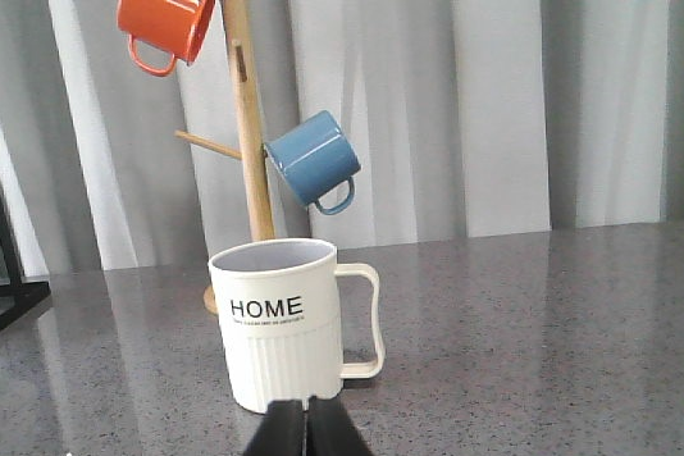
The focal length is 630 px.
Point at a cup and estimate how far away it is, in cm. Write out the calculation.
Pixel: (313, 156)
Edges: (289, 185), (351, 149)
Apparent span = √((351 - 289)² + (185 - 149)²) = 72 px
True span ≈ 6.6 cm
Distance = focal length · true span / apparent span = 630 · 6.6 / 72 = 57.8 cm
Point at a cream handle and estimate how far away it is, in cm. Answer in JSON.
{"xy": [352, 370], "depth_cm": 41.9}
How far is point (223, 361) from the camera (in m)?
0.487
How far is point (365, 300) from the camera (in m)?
0.581
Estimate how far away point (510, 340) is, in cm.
46.8
